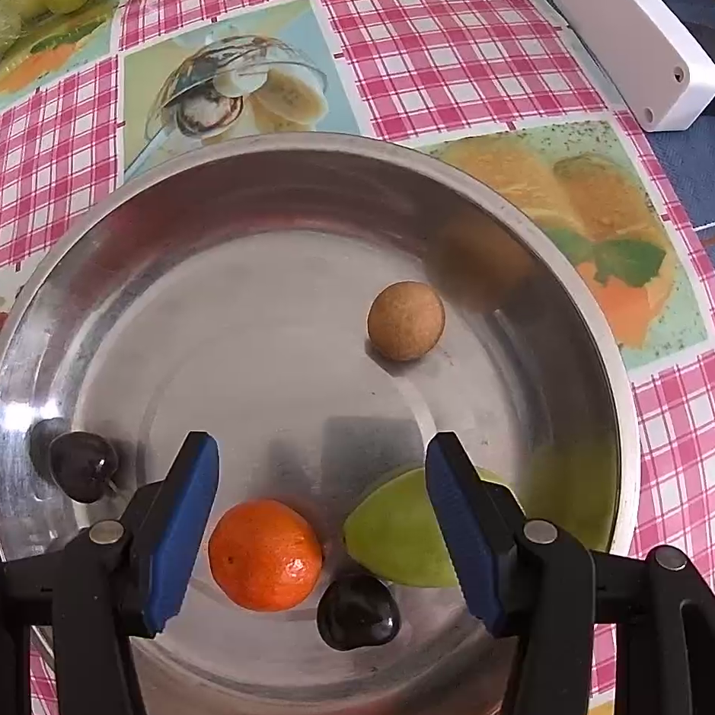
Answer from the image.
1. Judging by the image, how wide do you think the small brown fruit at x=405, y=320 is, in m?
It measures about 0.027 m.
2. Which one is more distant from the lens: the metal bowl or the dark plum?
The metal bowl is the more distant one.
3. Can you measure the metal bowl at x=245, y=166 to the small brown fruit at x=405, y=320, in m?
Just about 0.080 m.
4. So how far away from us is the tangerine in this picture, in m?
It's roughly 0.126 m from the lens.
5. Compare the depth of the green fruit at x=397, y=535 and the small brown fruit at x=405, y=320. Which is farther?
The more distant is the small brown fruit.
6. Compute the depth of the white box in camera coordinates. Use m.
About 0.156 m.
